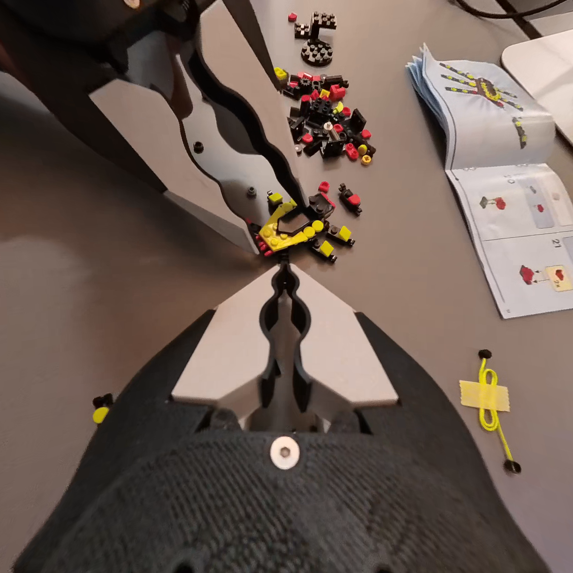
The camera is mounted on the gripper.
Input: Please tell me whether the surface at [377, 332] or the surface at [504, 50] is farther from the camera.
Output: In terms of distance to the camera, between the surface at [377, 332] and the surface at [504, 50] the larger belongs to the surface at [504, 50].
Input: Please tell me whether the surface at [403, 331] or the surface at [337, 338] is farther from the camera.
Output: In terms of distance to the camera, between the surface at [403, 331] and the surface at [337, 338] the larger belongs to the surface at [403, 331].
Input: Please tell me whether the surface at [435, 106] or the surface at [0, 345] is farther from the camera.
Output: In terms of distance to the camera, between the surface at [435, 106] and the surface at [0, 345] the larger belongs to the surface at [435, 106].
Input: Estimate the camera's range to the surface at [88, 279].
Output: From where the picture was taken, the surface at [88, 279] is about 16.3 centimeters away.
